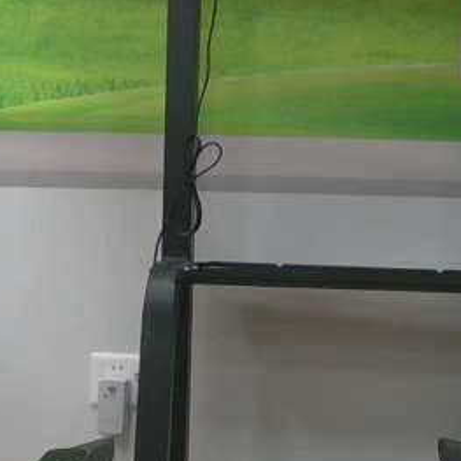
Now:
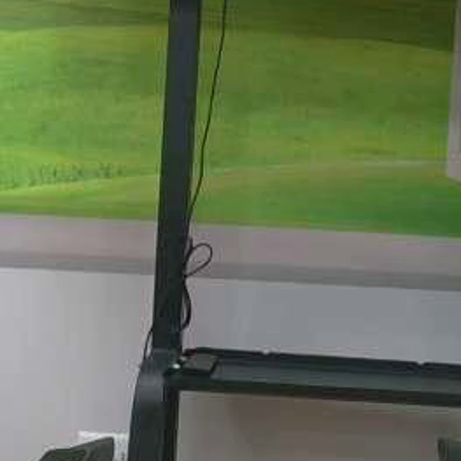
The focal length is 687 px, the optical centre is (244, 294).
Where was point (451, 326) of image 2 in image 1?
out of view
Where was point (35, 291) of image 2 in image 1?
[43, 210]
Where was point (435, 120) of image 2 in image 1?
[450, 20]
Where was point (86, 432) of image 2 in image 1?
[98, 352]
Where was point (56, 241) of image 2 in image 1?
[62, 157]
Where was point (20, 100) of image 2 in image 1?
[20, 13]
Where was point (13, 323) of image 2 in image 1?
[21, 244]
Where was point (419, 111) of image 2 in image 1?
[433, 10]
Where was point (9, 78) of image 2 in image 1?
out of view
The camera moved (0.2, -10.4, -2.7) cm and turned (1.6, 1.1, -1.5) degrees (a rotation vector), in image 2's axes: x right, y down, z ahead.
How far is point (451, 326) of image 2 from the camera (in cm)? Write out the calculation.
In image 1: out of view, so can't triangulate
Estimated depth ≈ 109.5 cm
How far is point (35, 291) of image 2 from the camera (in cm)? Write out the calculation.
In image 1: (43, 210)
Lens distortion: small
Without the rotation = (43, 210) rotated by (-1.6, -1.1, 1.5) degrees = (31, 224)
Disparity in y = 224 - 291 = -67 px
Pixels from centre = 224 - 294 = -70 px
Depth = (focal length × move down - pixels from centre × move ahead) / disparity = (687 × (-10.4) - (-70) × (-2.7)) / (-67) = (-7144.8 - 189) / (-67) = -7333.8 / (-67) = 109.5 cm
